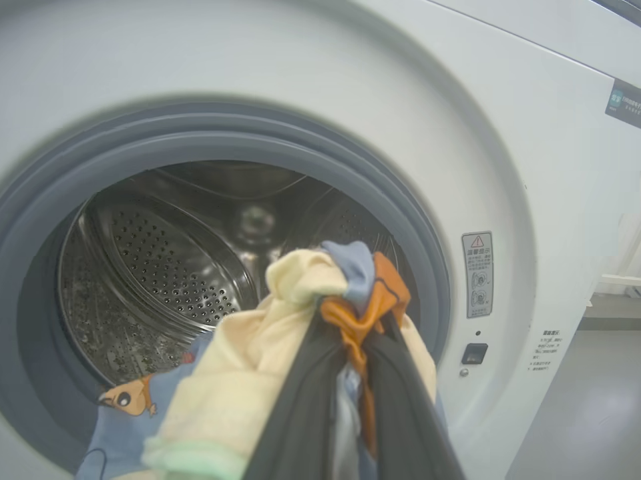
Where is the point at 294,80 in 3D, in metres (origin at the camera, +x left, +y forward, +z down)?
(0.014, 0.174, -0.085)

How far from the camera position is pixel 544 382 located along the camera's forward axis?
0.28 meters

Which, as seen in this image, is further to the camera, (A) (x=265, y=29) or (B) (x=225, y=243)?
(B) (x=225, y=243)

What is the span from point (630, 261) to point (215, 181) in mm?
1669

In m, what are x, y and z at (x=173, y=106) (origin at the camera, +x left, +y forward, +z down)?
(0.073, 0.170, -0.067)

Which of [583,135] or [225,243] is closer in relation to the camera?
[583,135]

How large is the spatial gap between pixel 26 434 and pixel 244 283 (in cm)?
35.6

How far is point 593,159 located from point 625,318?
1491mm

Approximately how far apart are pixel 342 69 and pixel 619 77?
0.617ft

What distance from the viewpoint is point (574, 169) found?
0.21 meters

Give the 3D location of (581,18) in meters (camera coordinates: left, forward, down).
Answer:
(-0.156, 0.168, -0.134)

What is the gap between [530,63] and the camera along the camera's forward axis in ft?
0.57

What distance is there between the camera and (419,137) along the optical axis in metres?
0.20

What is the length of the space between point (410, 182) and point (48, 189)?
0.20 meters

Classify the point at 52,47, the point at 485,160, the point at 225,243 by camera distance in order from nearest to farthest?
the point at 52,47 → the point at 485,160 → the point at 225,243

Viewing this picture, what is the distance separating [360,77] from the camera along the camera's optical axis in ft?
0.58

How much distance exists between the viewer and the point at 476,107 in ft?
0.60

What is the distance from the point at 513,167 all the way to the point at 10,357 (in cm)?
33.4

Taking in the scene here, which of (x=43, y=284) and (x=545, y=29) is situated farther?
(x=43, y=284)

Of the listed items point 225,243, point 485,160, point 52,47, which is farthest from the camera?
point 225,243

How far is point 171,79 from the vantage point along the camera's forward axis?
0.542 feet

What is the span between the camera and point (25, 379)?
215mm

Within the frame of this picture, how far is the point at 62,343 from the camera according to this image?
10.63 inches
